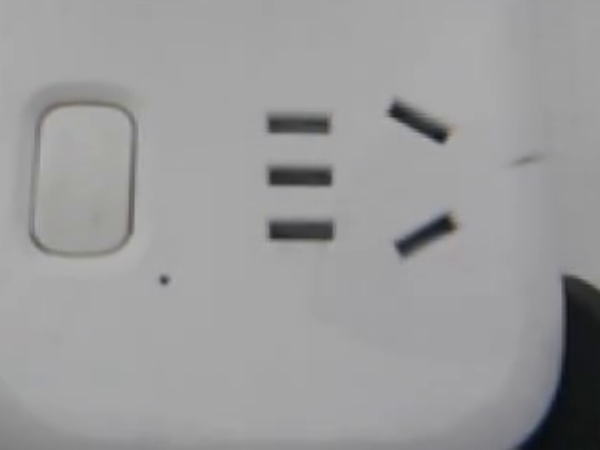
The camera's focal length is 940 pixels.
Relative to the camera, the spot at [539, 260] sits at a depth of 11.1 cm.
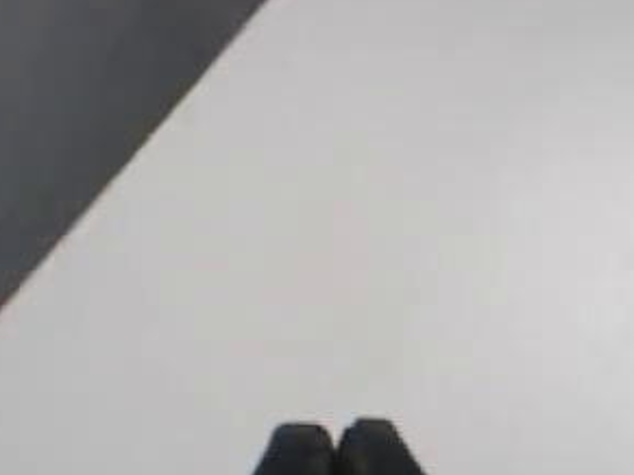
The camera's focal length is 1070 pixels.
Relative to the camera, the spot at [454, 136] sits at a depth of 57.4 cm.
